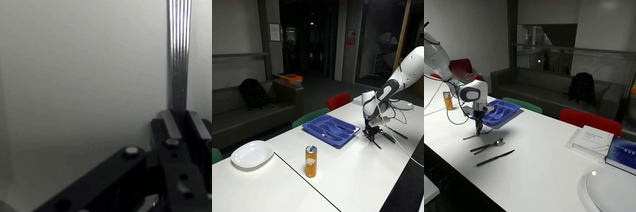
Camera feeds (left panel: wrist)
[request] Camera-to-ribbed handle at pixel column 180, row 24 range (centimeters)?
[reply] I'd estimate 15.6 centimeters.
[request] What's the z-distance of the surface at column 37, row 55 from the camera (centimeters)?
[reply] It's roughly 17.9 centimeters from the lens.
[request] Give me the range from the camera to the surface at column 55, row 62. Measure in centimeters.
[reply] Around 17.8 centimeters.
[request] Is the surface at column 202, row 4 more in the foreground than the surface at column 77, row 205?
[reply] no
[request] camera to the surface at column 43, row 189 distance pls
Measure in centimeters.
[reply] Around 19.7 centimeters.
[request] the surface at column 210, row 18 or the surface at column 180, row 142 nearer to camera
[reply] The surface at column 180, row 142 is closer.
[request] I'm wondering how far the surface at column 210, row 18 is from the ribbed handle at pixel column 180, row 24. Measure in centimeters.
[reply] Somewhere around 1.7 centimeters.
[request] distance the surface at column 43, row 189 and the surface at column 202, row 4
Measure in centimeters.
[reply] 15.5 centimeters
